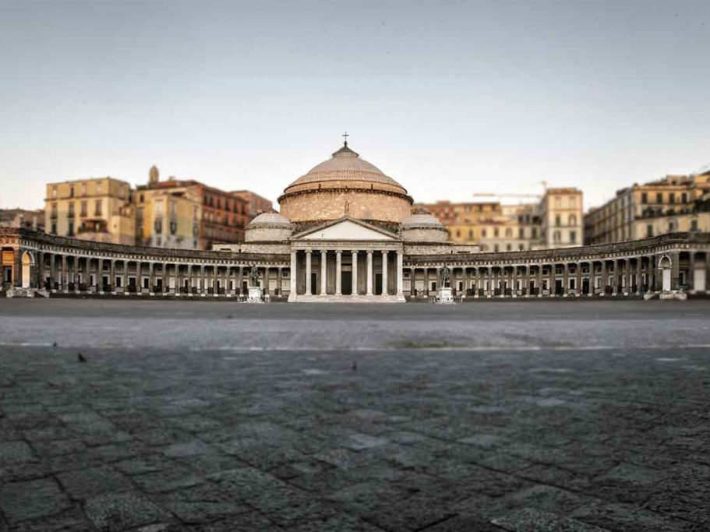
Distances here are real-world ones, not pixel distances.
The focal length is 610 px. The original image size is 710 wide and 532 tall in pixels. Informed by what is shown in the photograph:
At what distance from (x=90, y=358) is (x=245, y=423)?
215 inches

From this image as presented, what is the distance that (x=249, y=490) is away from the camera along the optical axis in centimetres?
325

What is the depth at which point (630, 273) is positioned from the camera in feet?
218

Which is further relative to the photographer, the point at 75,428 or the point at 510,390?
the point at 510,390

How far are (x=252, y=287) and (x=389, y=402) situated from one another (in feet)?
182

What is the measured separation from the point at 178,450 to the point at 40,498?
1.04m

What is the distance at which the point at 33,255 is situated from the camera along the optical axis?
5765 centimetres

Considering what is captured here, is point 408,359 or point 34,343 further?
point 34,343

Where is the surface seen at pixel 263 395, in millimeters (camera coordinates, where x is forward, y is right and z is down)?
(6116, -924, 1301)

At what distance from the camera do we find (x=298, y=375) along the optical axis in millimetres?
7618

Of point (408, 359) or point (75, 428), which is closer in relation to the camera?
point (75, 428)

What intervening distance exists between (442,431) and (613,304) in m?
47.5

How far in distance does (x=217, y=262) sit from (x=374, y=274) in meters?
20.5

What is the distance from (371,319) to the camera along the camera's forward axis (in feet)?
78.8

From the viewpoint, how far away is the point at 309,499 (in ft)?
10.3

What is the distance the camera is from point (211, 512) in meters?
2.93

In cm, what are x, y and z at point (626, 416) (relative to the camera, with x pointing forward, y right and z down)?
(513, 227, 126)

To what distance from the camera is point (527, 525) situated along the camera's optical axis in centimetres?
277

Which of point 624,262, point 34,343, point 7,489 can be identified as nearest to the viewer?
point 7,489

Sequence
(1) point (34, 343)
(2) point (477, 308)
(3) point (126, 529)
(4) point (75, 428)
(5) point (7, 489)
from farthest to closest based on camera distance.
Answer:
1. (2) point (477, 308)
2. (1) point (34, 343)
3. (4) point (75, 428)
4. (5) point (7, 489)
5. (3) point (126, 529)

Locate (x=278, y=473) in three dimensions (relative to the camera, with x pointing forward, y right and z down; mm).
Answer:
(3554, -446, 1210)

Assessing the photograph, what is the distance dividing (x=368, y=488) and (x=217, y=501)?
0.80m

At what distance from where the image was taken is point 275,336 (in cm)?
1401
